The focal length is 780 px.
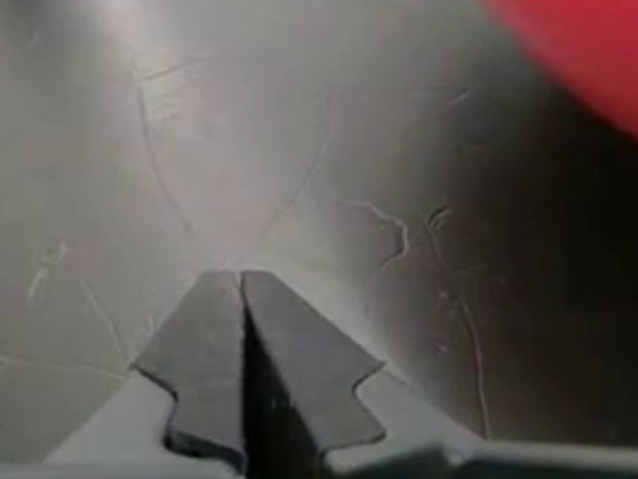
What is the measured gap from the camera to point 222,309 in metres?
0.092

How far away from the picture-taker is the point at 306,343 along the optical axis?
8.4cm

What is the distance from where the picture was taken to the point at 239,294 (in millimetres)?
98

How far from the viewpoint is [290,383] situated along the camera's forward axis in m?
0.075

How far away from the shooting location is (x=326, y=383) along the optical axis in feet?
0.246

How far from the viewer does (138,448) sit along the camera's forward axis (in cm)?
6.0

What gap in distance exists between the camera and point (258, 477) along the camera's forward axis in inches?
3.49

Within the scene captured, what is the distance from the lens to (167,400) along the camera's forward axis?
0.224 ft

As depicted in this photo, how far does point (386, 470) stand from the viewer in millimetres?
60
